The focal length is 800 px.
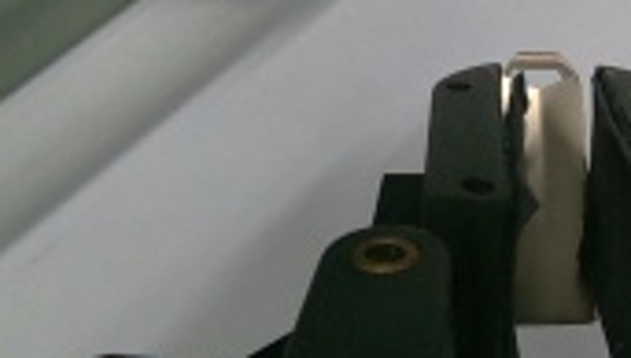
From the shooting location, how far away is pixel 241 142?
0.459 feet

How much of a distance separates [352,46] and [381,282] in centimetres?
8.3

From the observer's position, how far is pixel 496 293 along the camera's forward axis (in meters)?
0.077

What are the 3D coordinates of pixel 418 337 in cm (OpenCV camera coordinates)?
(0.8, 1.2, 6.1)

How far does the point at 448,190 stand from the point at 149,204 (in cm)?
7.2

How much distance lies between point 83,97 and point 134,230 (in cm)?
2.6

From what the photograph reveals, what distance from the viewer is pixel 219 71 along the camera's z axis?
14.5 centimetres

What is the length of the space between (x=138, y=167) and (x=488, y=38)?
0.210 feet

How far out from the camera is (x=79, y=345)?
0.130 m

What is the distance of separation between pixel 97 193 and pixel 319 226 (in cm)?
3.5

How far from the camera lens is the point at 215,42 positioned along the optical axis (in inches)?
5.78

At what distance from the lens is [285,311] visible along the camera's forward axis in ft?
0.424

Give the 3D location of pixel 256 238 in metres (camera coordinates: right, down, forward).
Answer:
(-0.009, 0.009, 0.134)

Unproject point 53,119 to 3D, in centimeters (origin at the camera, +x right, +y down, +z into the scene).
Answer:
(-4.2, -1.0, 14.4)

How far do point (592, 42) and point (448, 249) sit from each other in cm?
8.2

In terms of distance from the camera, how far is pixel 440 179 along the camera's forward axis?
3.09 inches

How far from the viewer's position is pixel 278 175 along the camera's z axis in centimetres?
13.7

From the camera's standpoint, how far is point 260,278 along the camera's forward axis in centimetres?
13.1
